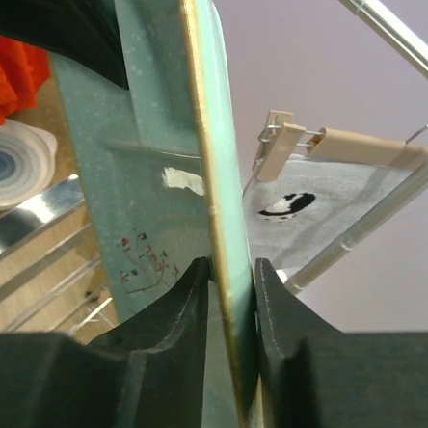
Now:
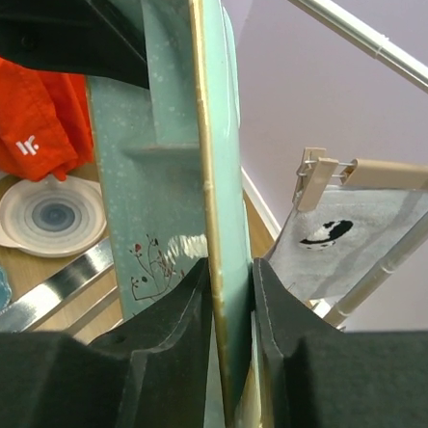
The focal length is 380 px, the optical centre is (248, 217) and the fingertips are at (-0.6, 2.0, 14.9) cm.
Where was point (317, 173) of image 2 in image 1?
[281, 141]
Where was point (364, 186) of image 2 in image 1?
[331, 158]
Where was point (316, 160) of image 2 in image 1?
[281, 126]
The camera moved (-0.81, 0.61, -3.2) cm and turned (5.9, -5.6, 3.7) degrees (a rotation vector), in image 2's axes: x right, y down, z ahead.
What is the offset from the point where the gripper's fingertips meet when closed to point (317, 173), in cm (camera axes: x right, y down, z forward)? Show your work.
In image 1: (281, 141)
Lens distortion: small
Corrected for the turn = (281, 141) rotated by (-5.9, 5.6, -3.7) degrees = (314, 177)
Shift in y = 177 - 173 = 4 px, too small to triangulate
Depth by eye ~ 32.1 cm
Right of the camera = (x - centre x) * depth / focal length = (317 - 248) * 32.1 / 380 = 5.8 cm
Down from the camera = (y - centre y) * depth / focal length = (173 - 217) * 32.1 / 380 = -3.7 cm
Offset = (right, down, depth) - fingertips = (5.8, -3.7, 32.1) - (-0.6, 2.0, 14.9) = (6.4, -5.7, 17.2) cm
Between the fingers? no
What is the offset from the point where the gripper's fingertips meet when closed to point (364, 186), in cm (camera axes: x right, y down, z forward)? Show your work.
In image 1: (331, 158)
Lens distortion: small
Corrected for the turn = (331, 158) rotated by (-5.9, 5.6, -3.7) degrees = (367, 190)
Shift in y = 190 - 186 = 4 px, too small to triangulate
Depth by eye ~ 35.7 cm
Right of the camera = (x - centre x) * depth / focal length = (364 - 248) * 35.7 / 380 = 10.9 cm
Down from the camera = (y - centre y) * depth / focal length = (186 - 217) * 35.7 / 380 = -2.9 cm
Offset = (right, down, depth) - fingertips = (10.9, -2.9, 35.7) - (-0.6, 2.0, 14.9) = (11.5, -4.9, 20.8) cm
Between the fingers? no
